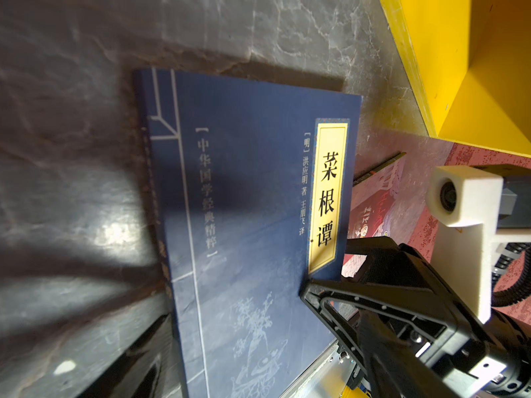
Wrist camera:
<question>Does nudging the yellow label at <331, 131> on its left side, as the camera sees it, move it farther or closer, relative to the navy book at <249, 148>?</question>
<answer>farther</answer>
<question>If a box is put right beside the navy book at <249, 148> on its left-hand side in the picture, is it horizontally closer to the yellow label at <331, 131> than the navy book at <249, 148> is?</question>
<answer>no</answer>
